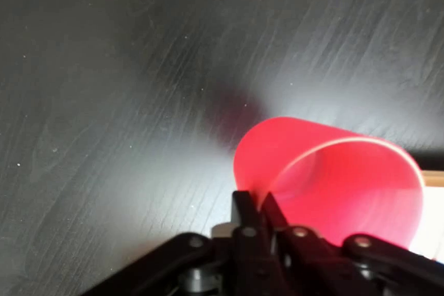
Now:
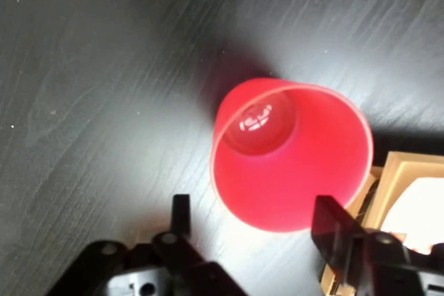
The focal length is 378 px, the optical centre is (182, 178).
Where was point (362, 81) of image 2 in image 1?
[328, 108]
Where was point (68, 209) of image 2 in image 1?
[69, 239]
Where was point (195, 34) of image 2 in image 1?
[177, 76]
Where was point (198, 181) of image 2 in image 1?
[187, 207]
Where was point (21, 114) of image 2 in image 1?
[26, 153]
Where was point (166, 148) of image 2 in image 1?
[157, 177]
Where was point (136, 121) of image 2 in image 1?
[129, 154]
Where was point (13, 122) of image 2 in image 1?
[19, 161]
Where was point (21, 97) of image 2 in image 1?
[27, 138]
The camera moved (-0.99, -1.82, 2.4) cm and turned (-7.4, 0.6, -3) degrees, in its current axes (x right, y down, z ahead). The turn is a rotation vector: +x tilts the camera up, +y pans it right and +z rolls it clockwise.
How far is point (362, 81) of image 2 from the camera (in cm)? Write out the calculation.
Same point in image 1: (328, 108)
Lens distortion: small
With the camera's turn undone = (328, 108) rotated by (7.4, -0.6, 3) degrees = (333, 64)
Disparity in x = 333 - 362 = -29 px
Pixels from centre = 333 - 182 = 151 px
Depth = (focal length · move right - pixels from centre · move ahead) / disparity = (378 · (-0.99) - 151 · 2.4) / (-29) = (-374.22 - 362.4) / (-29) = -736.62 / (-29) = 25.4 cm
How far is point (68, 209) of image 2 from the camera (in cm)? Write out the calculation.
Same point in image 1: (69, 239)
Lens distortion: small
With the camera's turn undone = (69, 239) rotated by (7.4, -0.6, 3) degrees = (64, 184)
Disparity in y = 184 - 209 = -25 px
Pixels from centre = 184 - 178 = 6 px
Depth = (focal length · move down - pixels from centre · move ahead) / disparity = (378 · (-1.82) - 6 · 2.4) / (-25) = (-687.96 - 14.4) / (-25) = -702.36 / (-25) = 28.1 cm
